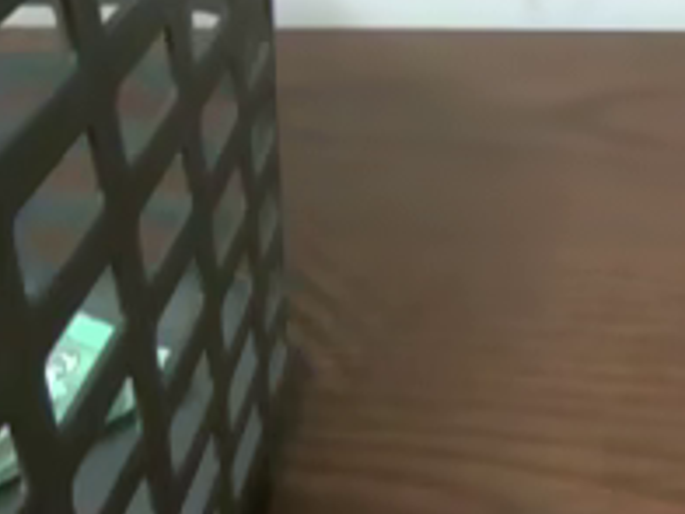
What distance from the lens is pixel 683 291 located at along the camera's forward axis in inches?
15.67

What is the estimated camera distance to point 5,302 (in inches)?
6.34

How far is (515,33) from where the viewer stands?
23.82 inches

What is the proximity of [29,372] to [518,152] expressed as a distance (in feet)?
1.166

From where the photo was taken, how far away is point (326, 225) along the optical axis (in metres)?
0.467

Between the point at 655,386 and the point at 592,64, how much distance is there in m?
0.246

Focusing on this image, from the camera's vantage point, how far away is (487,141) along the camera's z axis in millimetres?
507

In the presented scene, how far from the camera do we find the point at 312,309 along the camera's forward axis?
420 millimetres

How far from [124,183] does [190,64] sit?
0.039 meters

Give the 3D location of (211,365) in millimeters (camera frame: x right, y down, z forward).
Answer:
(-28, 25, 272)

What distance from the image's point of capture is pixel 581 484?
0.330m

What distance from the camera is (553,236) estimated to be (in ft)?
1.440

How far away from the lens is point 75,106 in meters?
0.177

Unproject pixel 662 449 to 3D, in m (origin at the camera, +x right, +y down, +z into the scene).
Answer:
(0.097, 0.059, 0.337)

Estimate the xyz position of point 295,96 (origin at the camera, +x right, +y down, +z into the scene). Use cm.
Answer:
(-2.1, -7.9, 57.1)
